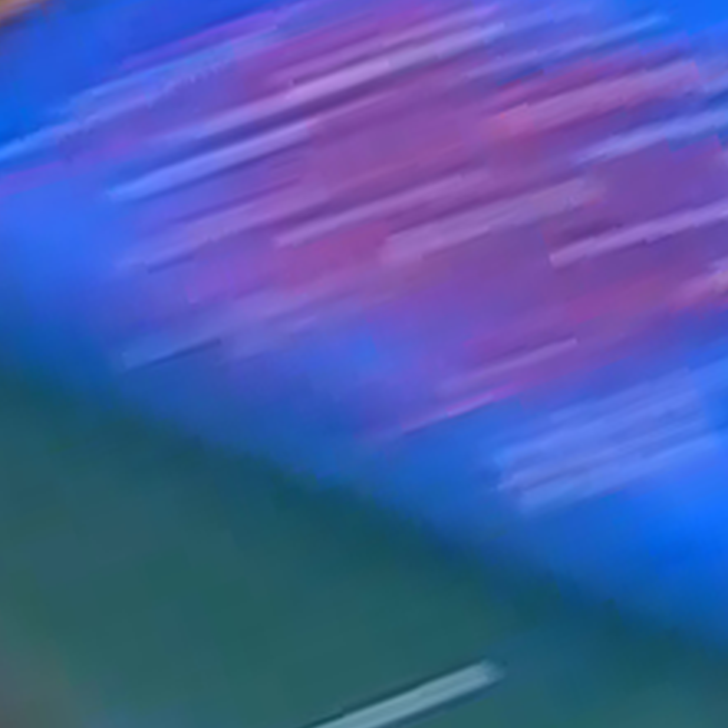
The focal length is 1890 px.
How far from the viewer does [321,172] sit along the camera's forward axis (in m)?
0.548

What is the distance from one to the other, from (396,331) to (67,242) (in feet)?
0.354

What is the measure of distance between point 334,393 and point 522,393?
4.7 centimetres

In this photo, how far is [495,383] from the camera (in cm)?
47.2

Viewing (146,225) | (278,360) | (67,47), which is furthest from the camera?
(67,47)

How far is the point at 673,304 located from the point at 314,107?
142 millimetres

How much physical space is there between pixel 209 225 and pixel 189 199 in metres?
0.014

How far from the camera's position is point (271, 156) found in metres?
0.556

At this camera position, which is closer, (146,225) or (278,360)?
(278,360)

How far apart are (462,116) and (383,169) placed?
0.029m

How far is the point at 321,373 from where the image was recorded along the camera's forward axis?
481 millimetres

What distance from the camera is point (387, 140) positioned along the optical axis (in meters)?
0.553

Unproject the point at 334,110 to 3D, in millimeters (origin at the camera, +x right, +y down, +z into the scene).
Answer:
(-8, -74, 567)

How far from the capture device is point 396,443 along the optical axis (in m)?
0.464

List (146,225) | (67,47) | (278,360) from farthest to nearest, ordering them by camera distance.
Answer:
(67,47) → (146,225) → (278,360)

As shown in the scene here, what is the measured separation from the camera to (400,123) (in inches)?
21.98

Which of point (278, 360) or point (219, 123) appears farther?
point (219, 123)

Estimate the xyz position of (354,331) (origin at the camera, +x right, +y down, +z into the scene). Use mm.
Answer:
(-2, -8, 489)

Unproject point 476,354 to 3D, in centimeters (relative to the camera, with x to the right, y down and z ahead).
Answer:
(2.8, -0.2, 47.8)

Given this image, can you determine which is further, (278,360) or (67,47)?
(67,47)

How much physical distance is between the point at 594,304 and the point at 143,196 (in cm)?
14.4

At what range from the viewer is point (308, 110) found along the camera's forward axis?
1.866ft

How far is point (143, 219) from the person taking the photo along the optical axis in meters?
0.544
